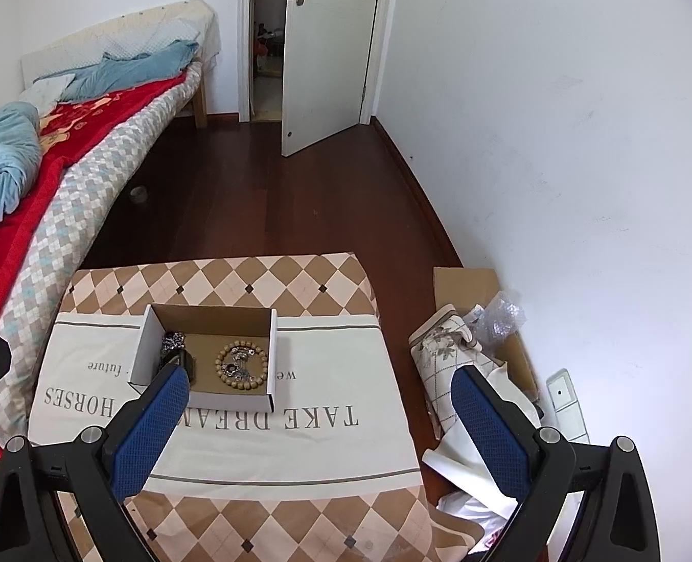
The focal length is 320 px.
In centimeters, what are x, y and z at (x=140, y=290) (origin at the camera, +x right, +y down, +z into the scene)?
(-35.0, 1.8, 45.8)

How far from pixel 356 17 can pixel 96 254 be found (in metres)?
1.870

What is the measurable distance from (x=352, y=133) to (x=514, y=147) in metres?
1.415

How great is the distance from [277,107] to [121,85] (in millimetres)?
1297

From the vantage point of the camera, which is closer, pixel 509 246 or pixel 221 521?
pixel 221 521

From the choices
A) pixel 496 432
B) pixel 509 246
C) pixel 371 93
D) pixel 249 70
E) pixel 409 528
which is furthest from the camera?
pixel 371 93

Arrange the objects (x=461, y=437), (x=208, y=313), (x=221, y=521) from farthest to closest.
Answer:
1. (x=461, y=437)
2. (x=208, y=313)
3. (x=221, y=521)

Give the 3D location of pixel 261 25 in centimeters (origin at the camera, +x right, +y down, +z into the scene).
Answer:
(-113.9, -375.7, 338.0)

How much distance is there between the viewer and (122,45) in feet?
3.826

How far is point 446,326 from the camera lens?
2.556 feet

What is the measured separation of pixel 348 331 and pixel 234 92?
2.017 meters

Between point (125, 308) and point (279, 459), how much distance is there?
0.347 metres

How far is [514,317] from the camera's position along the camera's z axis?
0.791 metres

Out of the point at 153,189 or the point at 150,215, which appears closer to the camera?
the point at 150,215

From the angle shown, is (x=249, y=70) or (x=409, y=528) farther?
(x=249, y=70)

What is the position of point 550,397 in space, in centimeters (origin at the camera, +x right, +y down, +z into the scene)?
(55.0, 30.7, 67.0)

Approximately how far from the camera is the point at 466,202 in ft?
3.612

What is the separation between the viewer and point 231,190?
139.7 cm

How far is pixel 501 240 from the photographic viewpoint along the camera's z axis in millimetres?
916

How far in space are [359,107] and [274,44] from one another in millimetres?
2776

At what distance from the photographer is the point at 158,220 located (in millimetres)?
1203

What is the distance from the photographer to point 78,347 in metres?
0.366

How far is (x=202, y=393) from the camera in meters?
0.315
